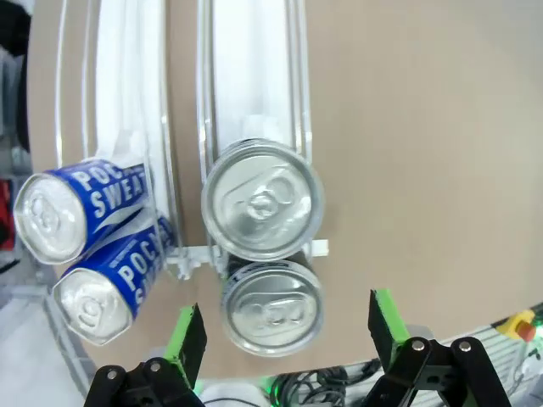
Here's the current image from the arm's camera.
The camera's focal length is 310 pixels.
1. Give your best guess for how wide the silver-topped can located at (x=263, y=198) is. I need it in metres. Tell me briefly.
I'd say 0.054 m.
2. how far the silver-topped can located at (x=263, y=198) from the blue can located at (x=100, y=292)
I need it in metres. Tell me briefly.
About 0.106 m, straight-line.
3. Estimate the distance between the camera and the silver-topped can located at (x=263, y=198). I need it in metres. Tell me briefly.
0.132 m from the camera.
